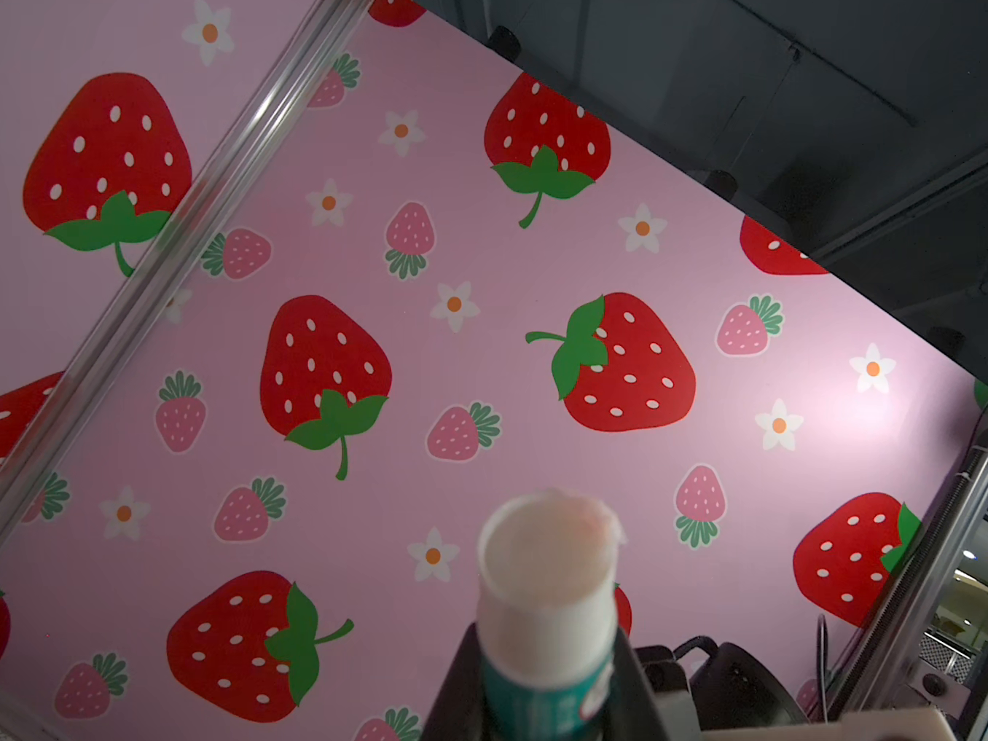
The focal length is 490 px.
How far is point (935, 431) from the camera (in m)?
0.644
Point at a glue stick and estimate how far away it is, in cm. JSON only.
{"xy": [548, 542], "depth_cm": 6.9}
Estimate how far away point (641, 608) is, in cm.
60.7
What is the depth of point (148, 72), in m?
0.513
